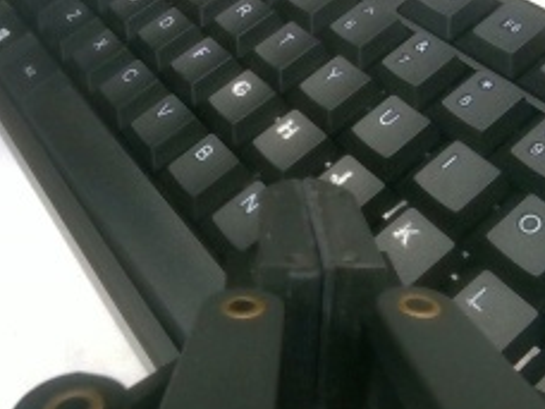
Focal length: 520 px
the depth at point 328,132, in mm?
126 millimetres.

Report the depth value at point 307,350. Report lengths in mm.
76 millimetres.

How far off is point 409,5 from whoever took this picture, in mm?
139 millimetres.

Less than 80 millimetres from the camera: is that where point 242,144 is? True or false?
False.

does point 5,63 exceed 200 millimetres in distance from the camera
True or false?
False.

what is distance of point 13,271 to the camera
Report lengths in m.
0.141 metres.

